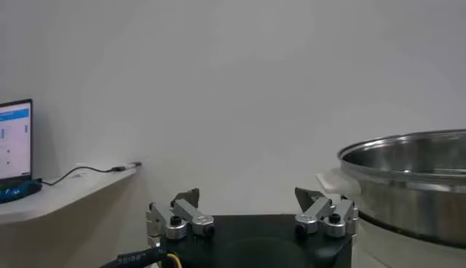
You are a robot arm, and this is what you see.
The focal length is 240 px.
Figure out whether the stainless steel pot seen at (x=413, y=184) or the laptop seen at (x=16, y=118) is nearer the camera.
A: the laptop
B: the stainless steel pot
B
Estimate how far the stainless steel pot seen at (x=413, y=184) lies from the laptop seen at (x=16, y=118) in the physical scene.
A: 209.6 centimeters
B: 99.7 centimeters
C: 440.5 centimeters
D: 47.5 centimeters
B
